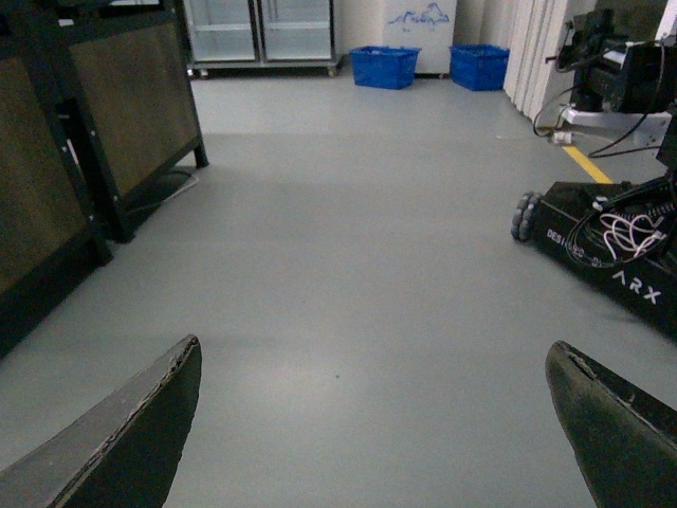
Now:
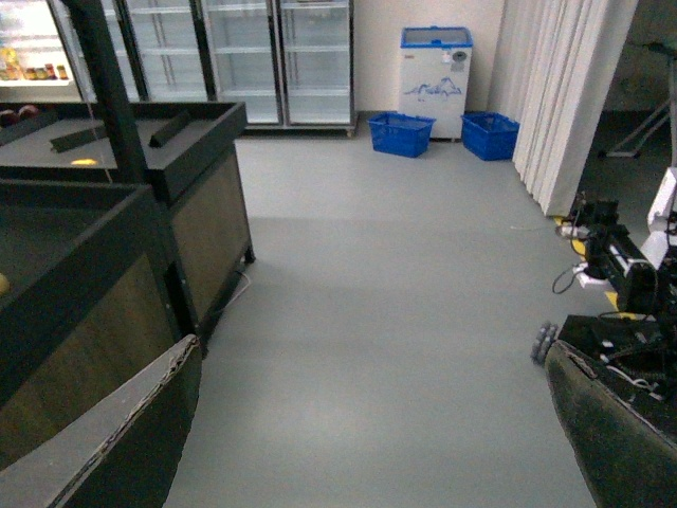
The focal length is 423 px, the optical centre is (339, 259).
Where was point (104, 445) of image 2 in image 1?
on the gripper
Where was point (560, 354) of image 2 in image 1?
on the gripper
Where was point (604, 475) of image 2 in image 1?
on the gripper
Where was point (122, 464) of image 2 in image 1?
on the gripper
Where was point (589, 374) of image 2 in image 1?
on the gripper
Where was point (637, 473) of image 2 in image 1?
on the gripper
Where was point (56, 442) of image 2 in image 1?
on the gripper
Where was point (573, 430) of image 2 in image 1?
on the gripper
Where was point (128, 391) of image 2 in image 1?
on the gripper
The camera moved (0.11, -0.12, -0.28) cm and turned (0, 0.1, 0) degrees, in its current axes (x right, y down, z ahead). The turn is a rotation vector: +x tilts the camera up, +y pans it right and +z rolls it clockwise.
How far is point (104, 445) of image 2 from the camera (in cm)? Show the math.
Same point in image 1: it moves with the camera, so can't triangulate
Depth ≈ 6.5 cm
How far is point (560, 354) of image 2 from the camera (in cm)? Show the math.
Same point in image 1: it moves with the camera, so can't triangulate
Depth ≈ 9.5 cm
